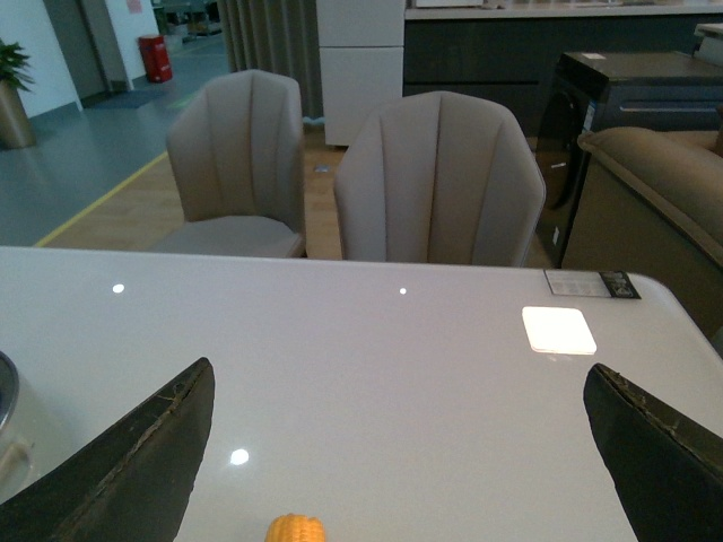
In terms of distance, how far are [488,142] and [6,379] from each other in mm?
921

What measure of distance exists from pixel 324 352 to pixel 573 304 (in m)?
0.40

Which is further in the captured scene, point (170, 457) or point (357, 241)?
point (357, 241)

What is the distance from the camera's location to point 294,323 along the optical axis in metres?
0.68

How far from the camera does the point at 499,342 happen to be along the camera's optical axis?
63.4 cm

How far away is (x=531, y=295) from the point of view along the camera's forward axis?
0.73 metres

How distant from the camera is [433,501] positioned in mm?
435

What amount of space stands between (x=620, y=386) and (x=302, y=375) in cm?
52.4

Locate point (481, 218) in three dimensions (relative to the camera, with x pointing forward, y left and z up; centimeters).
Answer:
(101.7, -27.1, 13.1)

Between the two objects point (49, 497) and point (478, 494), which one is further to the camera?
point (478, 494)

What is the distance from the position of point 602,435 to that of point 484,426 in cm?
44.6

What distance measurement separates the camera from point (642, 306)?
0.69 m

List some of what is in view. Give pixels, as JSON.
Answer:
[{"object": "corn", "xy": [295, 526]}]

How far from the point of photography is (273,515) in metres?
0.42

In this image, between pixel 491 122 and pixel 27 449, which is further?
pixel 491 122

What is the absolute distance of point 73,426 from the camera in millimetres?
515

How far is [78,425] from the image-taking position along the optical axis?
0.52 meters

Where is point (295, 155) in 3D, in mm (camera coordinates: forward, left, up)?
(1267, 187, 342)
